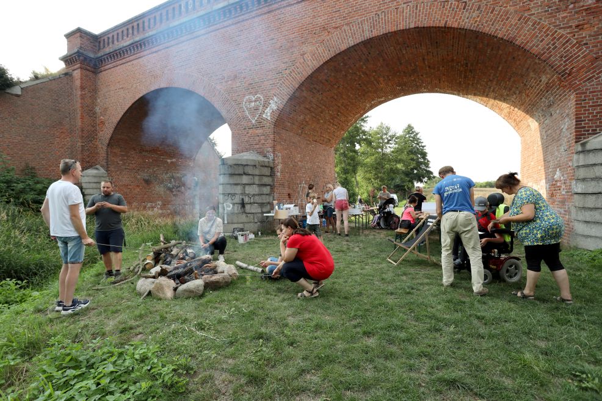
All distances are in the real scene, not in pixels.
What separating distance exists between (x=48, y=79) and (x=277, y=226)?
44.1 ft

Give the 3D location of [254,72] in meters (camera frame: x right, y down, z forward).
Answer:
(-1.69, -4.62, 10.55)

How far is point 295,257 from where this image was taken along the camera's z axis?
13.2ft

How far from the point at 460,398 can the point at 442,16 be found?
8.77m

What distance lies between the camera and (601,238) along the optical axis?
6.06m

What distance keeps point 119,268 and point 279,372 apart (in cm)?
431

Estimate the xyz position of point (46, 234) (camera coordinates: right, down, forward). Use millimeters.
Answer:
(-7419, 977, 8477)

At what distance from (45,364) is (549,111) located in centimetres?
1156

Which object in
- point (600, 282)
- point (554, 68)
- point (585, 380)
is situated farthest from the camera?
point (554, 68)

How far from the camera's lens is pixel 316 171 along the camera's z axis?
13141mm

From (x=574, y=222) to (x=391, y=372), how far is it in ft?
23.5

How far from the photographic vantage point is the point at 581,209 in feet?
21.2

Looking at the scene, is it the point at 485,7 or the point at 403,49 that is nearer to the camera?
the point at 485,7

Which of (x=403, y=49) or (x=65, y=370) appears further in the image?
(x=403, y=49)

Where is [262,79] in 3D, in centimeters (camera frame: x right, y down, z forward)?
(-139, -434, 1041)

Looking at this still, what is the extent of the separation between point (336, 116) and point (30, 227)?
1106 cm

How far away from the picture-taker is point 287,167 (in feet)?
36.4

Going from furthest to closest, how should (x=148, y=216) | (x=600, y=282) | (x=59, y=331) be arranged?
1. (x=148, y=216)
2. (x=600, y=282)
3. (x=59, y=331)

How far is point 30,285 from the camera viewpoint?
5.63 m

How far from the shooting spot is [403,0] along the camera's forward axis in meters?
8.06

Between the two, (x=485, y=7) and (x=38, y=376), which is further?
(x=485, y=7)

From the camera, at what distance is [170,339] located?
2943 mm

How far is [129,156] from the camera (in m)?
15.2
